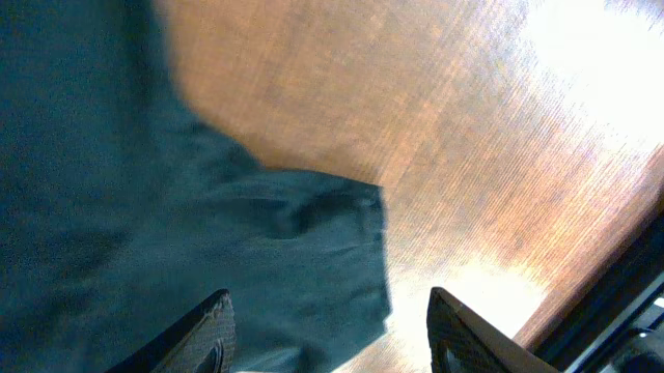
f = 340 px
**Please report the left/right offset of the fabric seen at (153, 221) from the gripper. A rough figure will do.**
left by 8 cm

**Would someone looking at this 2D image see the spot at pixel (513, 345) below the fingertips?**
yes

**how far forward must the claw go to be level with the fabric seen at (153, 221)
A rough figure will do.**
roughly 5 cm

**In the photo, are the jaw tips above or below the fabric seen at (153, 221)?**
below

